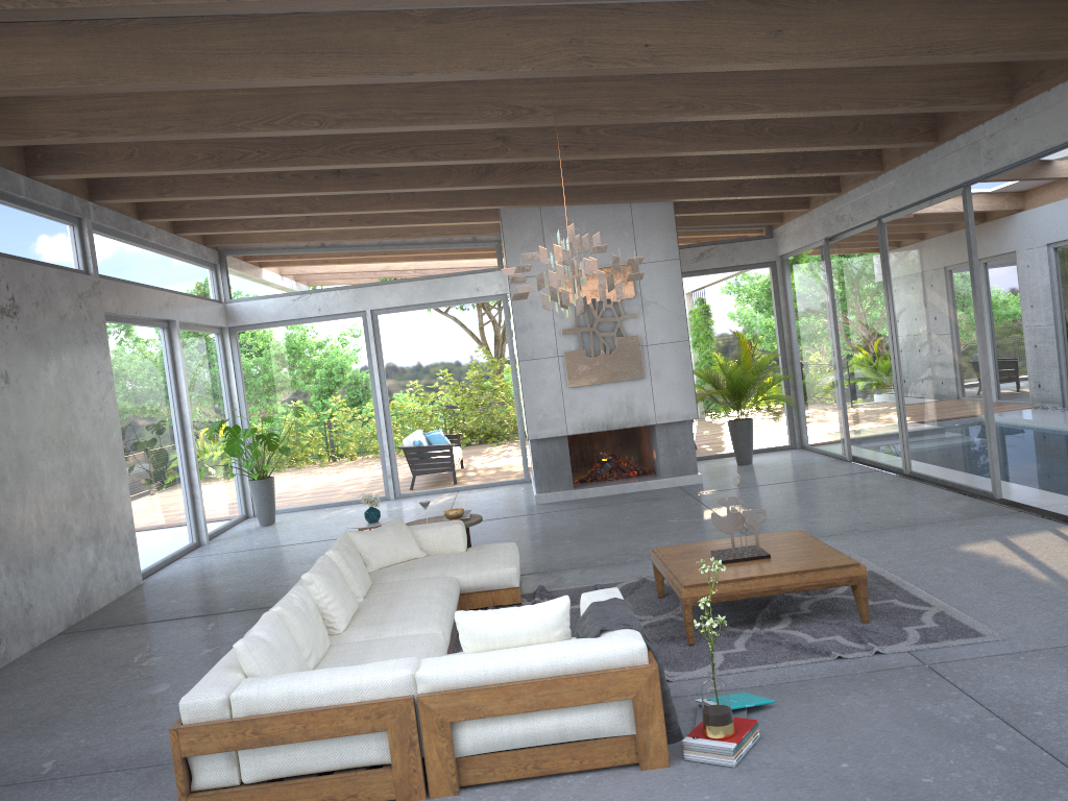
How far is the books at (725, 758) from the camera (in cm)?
382.6
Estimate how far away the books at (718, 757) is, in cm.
383.2
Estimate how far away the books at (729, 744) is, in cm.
383.5
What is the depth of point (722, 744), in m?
3.833
